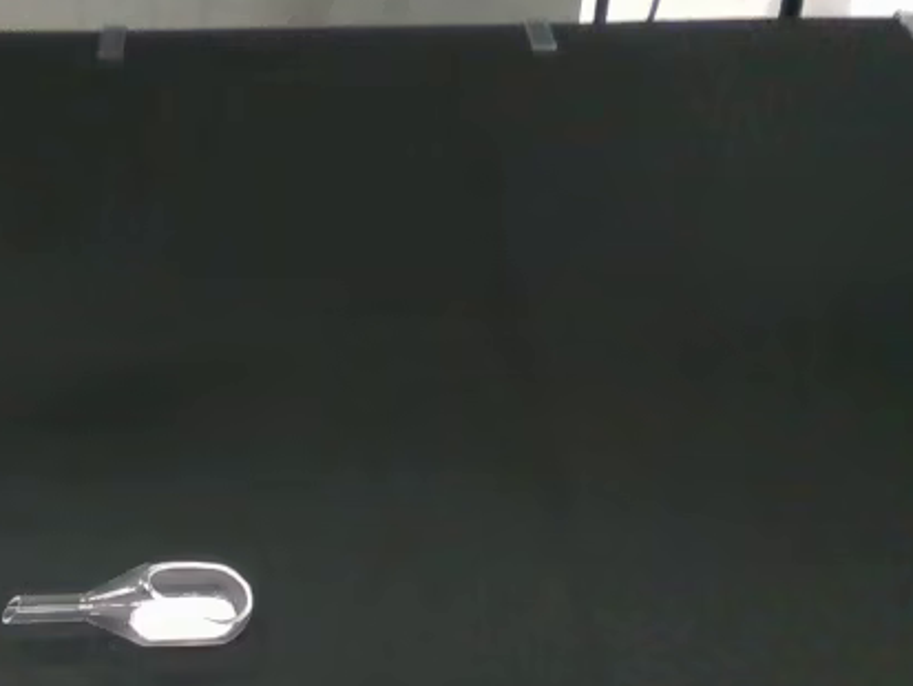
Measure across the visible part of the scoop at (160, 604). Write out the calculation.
Actual size ≈ 10.8 cm
Edge pixels: (7, 604), (253, 604)
Apparent size = 253 - 7 = 246 px
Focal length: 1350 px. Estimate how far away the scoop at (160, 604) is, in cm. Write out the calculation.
Distance from the camera = focal length × actual size / apparent size = 1350 × 10.8 / 246 = 59.3 cm
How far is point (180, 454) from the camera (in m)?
0.668
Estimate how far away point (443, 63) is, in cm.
96.8
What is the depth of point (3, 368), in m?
0.714
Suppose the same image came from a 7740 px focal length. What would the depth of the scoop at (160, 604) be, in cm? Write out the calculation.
Distance from the camera = focal length × actual size / apparent size = 7740 × 10.8 / 246 = 339.8 cm
